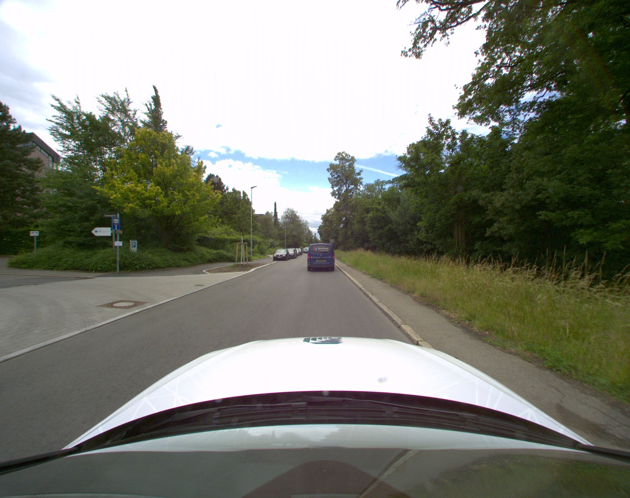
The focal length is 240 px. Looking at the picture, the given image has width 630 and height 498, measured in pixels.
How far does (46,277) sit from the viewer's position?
1061 cm

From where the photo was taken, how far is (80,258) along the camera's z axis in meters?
12.5

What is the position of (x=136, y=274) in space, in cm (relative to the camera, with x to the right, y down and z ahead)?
(-952, 137, 1229)

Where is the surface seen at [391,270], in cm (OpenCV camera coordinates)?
(311, 97, 1015)

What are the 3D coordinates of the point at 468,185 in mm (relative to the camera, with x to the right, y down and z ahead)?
(9233, -3802, 14648)

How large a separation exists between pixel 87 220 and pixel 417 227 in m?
25.3

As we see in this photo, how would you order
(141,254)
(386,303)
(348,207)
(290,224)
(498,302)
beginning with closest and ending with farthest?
(498,302), (386,303), (141,254), (348,207), (290,224)

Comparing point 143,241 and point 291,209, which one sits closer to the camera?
point 143,241

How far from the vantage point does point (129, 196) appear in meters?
13.0

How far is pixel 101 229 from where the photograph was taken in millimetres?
13006

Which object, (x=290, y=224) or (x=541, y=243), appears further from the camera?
(x=290, y=224)

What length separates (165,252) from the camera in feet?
52.6

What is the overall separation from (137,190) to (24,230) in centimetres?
1308

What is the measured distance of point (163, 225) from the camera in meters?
16.5

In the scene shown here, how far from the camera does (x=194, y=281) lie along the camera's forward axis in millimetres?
10361

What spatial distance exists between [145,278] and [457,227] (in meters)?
18.3

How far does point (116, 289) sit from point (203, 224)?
1333 cm

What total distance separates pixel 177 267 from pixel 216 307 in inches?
479

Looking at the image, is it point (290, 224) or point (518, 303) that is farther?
point (290, 224)

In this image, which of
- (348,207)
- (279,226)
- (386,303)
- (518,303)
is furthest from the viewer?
(279,226)

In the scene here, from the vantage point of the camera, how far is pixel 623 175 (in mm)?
7630

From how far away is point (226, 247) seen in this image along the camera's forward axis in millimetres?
25635

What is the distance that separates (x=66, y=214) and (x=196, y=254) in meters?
7.86
